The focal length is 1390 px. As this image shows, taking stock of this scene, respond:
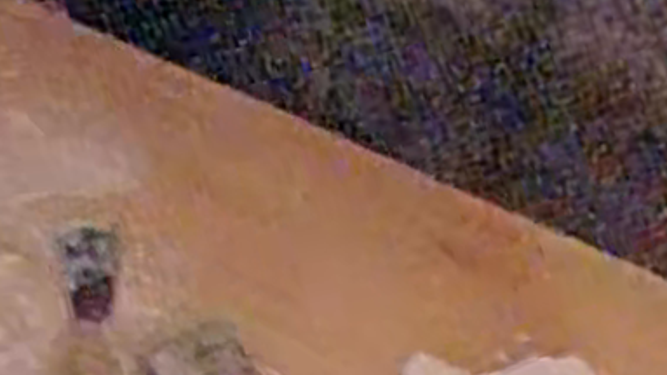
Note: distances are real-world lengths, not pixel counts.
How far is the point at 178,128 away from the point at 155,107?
1.26 inches

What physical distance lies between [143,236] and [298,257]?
0.107 meters

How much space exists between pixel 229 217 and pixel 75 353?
0.482 ft

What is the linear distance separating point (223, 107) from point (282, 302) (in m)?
0.165

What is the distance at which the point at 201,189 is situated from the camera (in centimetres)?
97.6

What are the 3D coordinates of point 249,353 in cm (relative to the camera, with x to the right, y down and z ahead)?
(-5.4, 10.7, 89.5)

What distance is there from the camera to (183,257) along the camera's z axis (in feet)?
3.093

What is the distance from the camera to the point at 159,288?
0.931 m

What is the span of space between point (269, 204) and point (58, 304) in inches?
6.29

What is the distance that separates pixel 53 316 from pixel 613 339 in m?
0.374

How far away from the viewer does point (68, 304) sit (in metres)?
0.924

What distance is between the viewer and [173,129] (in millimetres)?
1002

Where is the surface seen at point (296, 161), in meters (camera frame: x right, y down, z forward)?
(-0.026, -0.019, 0.991)

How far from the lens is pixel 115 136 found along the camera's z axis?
100.4cm

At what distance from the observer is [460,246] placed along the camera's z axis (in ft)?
3.209

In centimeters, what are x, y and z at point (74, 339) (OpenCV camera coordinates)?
(-16.7, 9.8, 89.6)

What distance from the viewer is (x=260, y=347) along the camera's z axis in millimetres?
899

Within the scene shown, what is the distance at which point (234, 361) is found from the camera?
88.5 cm

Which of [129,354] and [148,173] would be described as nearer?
[129,354]
